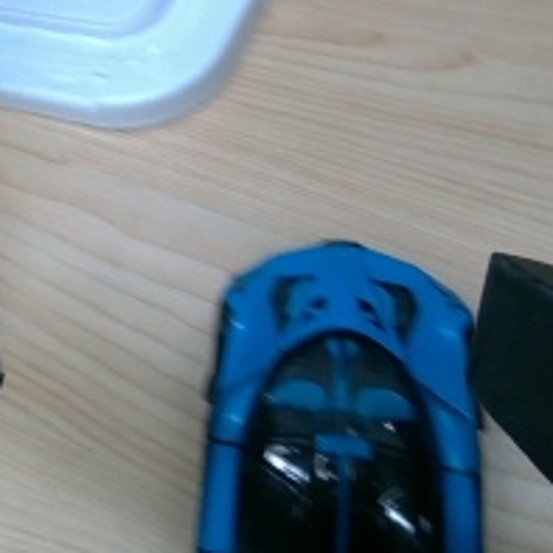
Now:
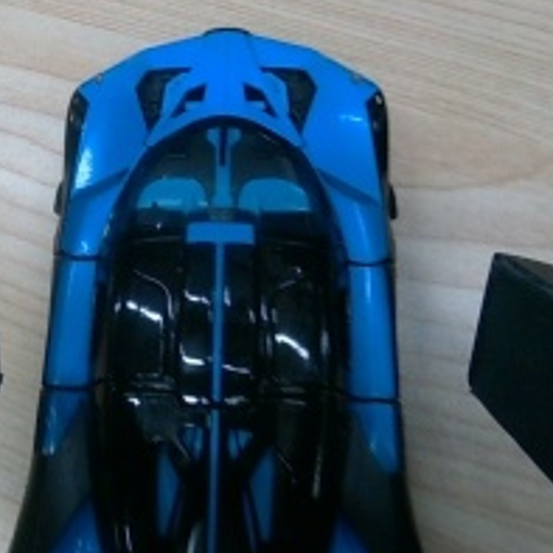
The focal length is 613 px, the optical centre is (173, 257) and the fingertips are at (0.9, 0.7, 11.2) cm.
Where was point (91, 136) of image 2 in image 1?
[237, 340]
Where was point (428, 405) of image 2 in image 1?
out of view
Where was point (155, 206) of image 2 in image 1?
[286, 405]
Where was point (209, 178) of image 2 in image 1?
[329, 383]
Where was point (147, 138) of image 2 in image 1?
[278, 342]
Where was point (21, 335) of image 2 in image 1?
[164, 487]
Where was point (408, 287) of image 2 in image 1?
[501, 518]
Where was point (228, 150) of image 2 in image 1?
[344, 359]
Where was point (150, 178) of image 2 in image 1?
[280, 378]
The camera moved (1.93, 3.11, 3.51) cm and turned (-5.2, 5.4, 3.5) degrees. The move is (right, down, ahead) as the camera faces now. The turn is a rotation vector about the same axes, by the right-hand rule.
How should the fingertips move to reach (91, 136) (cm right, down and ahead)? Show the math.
Match in image 1: (237, 340)
Lens distortion: small
With the camera's turn undone = (237, 340) rotated by (5.2, -5.4, -3.5) degrees = (182, 281)
Disparity in y = 281 - 136 = 145 px
Pixels from centre = 281 - 257 = 24 px
Depth = (focal length * move down - pixels from centre * move ahead) / disparity = (613 * 3.11 - 24 * 3.51) / 145 = (1906.43 - 84.24) / 145 = 1822.19 / 145 = 12.6 cm
Right of the camera = (x - centre x) * depth / focal length = (91 - 173) * 12.6 / 613 = -1.7 cm
Down from the camera = (y - centre y) * depth / focal length = (136 - 257) * 12.6 / 613 = -2.5 cm
Offset = (right, down, depth) - fingertips = (-1.7, -2.5, 12.6) - (0.9, 0.7, 11.2) = (-2.6, -3.2, 1.4) cm
Between the fingers? no
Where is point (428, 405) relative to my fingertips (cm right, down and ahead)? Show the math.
Match in image 1: out of view, so can't triangulate
Depth ~ 12.5 cm
Right of the camera = (x - centre x) * depth / focal length = (428 - 173) * 12.5 / 613 = 5.2 cm
Down from the camera = (y - centre y) * depth / focal length = (405 - 257) * 12.5 / 613 = 3.0 cm
Offset = (right, down, depth) - fingertips = (5.2, 3.0, 12.5) - (0.9, 0.7, 11.2) = (4.3, 2.3, 1.3) cm
Between the fingers? no
